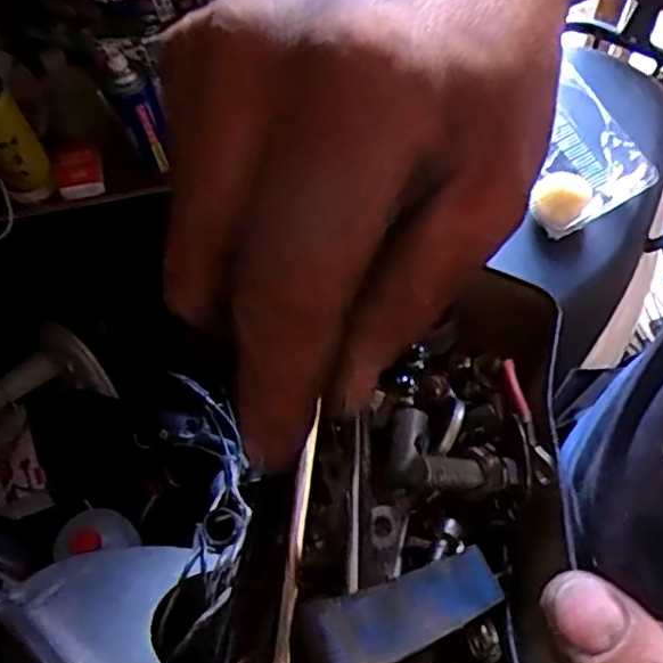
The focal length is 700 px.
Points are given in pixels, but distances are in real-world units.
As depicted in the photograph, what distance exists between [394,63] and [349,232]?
3.1cm

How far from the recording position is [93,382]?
128.3 cm

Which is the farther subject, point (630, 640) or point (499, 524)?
point (499, 524)

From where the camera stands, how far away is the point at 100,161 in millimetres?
980

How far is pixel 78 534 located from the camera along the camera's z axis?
3.837ft

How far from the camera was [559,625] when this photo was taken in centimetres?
15.4

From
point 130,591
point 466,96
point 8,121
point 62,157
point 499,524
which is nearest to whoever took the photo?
point 466,96

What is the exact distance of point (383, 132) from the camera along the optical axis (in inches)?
5.01

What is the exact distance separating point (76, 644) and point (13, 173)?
2.114 ft

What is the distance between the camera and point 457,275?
16.2cm

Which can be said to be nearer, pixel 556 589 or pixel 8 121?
pixel 556 589

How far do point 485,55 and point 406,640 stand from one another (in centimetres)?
12.7

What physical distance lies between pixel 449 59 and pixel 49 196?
899 millimetres

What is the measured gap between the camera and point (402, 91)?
0.127 meters

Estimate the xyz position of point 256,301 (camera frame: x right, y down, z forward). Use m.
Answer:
(-0.014, -0.006, 0.137)

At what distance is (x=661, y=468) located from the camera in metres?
0.324

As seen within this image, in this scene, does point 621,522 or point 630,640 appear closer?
point 630,640

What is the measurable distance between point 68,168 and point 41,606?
0.619 m

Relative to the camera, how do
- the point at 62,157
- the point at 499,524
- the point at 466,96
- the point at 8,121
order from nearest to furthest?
the point at 466,96 < the point at 499,524 < the point at 8,121 < the point at 62,157

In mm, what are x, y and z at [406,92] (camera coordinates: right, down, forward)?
(14, -43, 128)

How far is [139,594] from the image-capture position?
0.498m

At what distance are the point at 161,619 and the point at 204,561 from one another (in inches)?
1.99

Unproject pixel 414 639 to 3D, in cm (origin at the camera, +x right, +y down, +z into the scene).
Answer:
(1.9, 7.1, 15.6)
